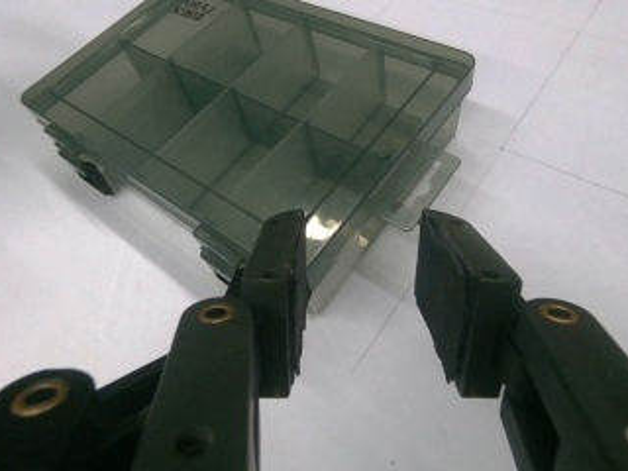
**Please report the distance between the lens and the spot at pixel (330, 234). I need it in millimetres. Just the number.**
156

**Please report the distance between the lens and the spot at pixel (497, 32). I need it in millimetres. Just the number.**
260

**Please report the distance between the lens and the spot at pixel (627, 316). I need it in millimetres. Just the number.**
166

**Please report the distance between the lens and the spot at pixel (464, 424). I need it in millimetres. Just the number.**
158

**Please report the distance between the lens and the spot at pixel (513, 99). I need it in millimetres. Just the number.**
231

**Please report the distance between the lens and the spot at pixel (542, 101). I need it in millimetres. Just the number.**
227

**What distance is the spot at pixel (438, 59) from the camera at (millimetres)? Just the number.**
194

